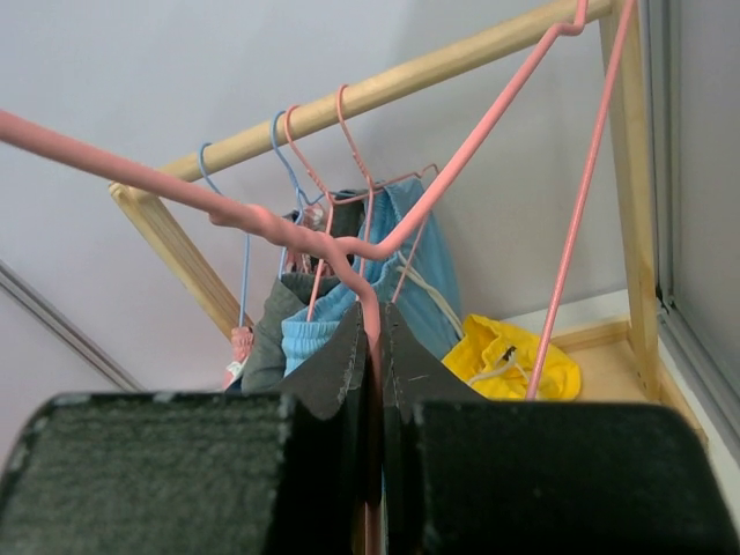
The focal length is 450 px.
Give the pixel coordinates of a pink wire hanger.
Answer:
(232, 211)

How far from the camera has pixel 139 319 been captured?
0.93m

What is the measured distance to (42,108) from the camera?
0.68 metres

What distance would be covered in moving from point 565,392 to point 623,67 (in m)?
0.52

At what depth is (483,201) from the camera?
755mm

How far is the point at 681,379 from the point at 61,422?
2.811 ft

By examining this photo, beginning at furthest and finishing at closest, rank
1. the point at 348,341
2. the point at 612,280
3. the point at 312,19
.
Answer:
1. the point at 612,280
2. the point at 312,19
3. the point at 348,341

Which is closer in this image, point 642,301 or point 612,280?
point 642,301

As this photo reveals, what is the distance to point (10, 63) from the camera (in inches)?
25.20

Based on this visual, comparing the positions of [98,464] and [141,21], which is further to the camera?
[141,21]

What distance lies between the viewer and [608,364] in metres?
0.76

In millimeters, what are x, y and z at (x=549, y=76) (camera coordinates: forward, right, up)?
(630, 255, 287)

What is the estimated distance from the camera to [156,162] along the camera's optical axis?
2.353 ft

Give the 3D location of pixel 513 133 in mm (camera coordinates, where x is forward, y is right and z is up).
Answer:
(682, 219, 221)

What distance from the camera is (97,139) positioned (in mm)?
700

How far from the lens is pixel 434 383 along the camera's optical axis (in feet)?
0.26

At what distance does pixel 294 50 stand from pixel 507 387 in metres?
0.60

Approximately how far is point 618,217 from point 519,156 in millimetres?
217
